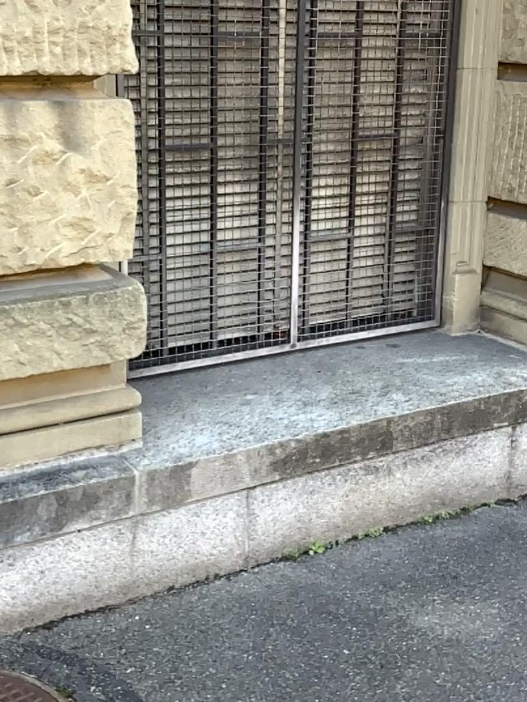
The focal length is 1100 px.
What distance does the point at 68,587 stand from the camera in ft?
9.94

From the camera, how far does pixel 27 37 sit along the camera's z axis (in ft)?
8.66

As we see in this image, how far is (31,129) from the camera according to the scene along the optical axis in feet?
9.15

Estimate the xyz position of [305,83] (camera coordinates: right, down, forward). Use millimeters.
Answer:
(148, -949, 3831)

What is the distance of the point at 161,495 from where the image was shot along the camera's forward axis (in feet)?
10.2

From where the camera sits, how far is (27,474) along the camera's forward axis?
116 inches

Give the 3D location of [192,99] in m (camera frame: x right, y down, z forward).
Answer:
(-0.24, -0.85, 3.66)

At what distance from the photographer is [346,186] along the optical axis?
4070 mm

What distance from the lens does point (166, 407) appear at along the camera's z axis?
354cm

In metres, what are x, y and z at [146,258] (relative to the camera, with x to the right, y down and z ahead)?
(-0.40, -0.32, 3.71)

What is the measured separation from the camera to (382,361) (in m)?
4.00

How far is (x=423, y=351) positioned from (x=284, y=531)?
3.51 feet

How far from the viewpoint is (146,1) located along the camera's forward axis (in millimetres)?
3430
